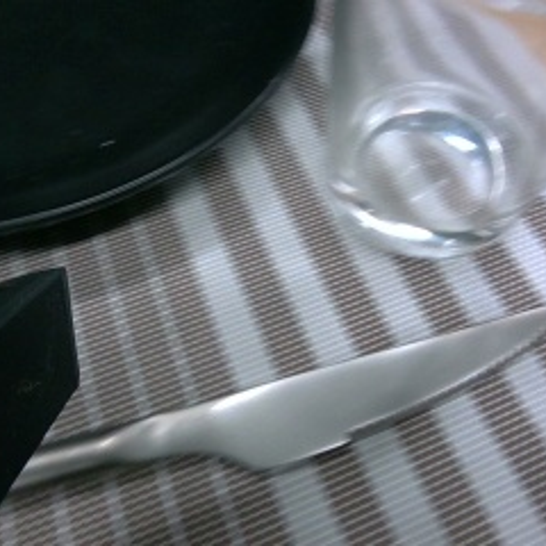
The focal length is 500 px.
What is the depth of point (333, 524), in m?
0.12
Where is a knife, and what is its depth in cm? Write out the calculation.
Position in the image: (324, 403)
Edges: (286, 379), (307, 458)
Size in pixels = sqrt((307 - 286)^2 + (458 - 379)^2) = 82 px
True size ≈ 2.0 cm
Distance from the camera = focal length * true size / size in pixels = 500 * 2.0 / 82 = 12.2 cm
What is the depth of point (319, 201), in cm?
16.2
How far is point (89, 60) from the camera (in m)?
0.18
